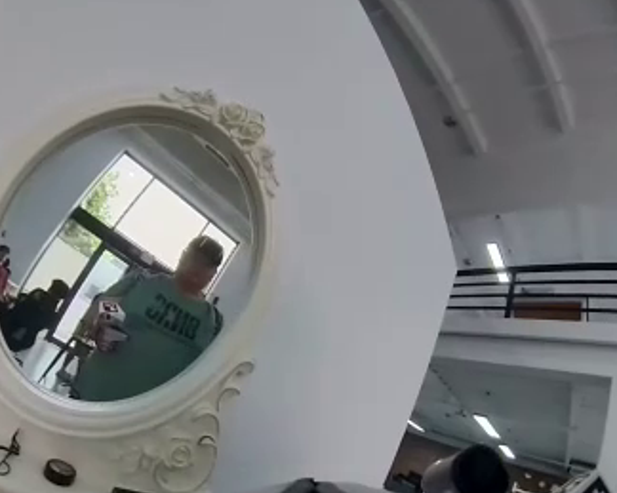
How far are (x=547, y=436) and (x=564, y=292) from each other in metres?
2.460

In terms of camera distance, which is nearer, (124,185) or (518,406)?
(124,185)

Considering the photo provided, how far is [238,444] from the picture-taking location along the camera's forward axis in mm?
494

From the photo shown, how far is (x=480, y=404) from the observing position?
3.487 metres

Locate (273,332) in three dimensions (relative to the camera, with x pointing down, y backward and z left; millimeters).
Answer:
(184, -604, 78)

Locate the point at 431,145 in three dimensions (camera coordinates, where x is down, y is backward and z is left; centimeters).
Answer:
(-187.1, -508.3, -212.9)

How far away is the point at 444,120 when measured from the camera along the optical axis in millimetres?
4503

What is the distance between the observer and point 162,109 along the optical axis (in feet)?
1.769

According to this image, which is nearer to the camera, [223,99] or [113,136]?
[113,136]

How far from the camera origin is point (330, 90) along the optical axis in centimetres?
86.3

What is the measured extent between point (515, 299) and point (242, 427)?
3.517 meters

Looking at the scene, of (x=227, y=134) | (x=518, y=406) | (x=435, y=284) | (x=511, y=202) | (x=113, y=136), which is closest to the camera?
(x=113, y=136)

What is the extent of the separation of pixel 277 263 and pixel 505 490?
0.569m

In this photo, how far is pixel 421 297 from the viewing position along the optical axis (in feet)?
3.460

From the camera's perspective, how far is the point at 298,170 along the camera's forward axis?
72.4 centimetres

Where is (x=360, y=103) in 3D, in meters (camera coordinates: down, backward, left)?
(-0.473, -0.956, -0.166)

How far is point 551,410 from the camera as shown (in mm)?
2591

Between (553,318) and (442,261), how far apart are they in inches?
96.22

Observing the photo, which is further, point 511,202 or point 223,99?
point 511,202

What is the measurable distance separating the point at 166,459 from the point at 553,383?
12.005 ft

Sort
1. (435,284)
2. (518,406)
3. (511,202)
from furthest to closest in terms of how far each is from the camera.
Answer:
(511,202)
(518,406)
(435,284)

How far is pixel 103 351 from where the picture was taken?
41.3cm

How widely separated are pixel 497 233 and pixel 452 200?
109.3 centimetres
